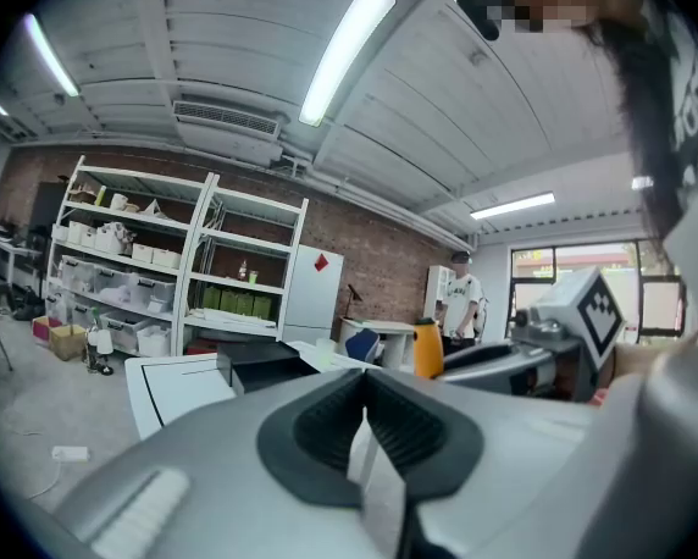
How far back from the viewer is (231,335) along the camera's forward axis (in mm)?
2040

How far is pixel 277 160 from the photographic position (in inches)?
81.41

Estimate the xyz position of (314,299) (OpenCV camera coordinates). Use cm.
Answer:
(-38.0, 22.0, 198.8)

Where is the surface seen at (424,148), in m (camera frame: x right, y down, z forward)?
(0.894, -1.598, 1.846)

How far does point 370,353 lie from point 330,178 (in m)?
2.151

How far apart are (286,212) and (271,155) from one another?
0.856 m

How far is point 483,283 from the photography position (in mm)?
3695

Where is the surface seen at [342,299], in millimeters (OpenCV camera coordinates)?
(-105, 313, 2843)

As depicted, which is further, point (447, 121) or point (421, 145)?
point (421, 145)

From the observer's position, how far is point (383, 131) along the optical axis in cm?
173.3

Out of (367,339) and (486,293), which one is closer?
(367,339)

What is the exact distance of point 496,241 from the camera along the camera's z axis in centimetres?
345.3

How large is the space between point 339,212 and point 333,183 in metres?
0.547

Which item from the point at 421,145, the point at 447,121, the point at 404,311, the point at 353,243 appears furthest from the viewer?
the point at 404,311

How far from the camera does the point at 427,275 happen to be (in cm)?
362.7

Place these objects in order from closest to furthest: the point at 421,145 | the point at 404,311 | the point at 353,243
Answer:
the point at 421,145 → the point at 353,243 → the point at 404,311

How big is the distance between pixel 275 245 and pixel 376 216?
1.950m

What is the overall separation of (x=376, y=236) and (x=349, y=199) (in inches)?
31.47

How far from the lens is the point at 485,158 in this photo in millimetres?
1668

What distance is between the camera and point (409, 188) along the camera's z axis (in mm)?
2765

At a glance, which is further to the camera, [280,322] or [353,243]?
[353,243]

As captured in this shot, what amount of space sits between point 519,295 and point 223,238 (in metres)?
5.222

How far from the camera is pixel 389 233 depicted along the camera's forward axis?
321.4 centimetres
